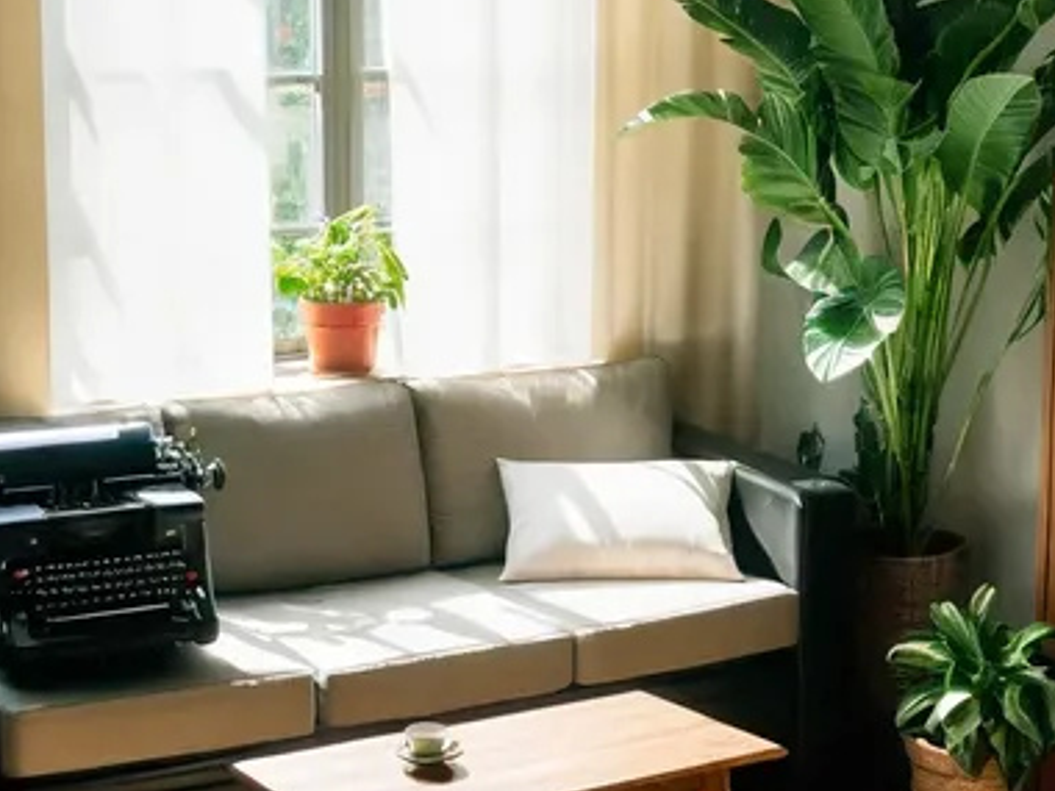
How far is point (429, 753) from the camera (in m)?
3.44
